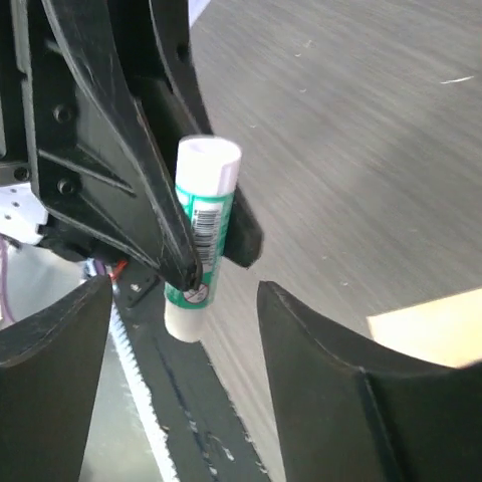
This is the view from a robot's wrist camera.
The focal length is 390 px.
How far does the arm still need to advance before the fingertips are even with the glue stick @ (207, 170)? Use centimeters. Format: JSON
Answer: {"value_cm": 0.8}
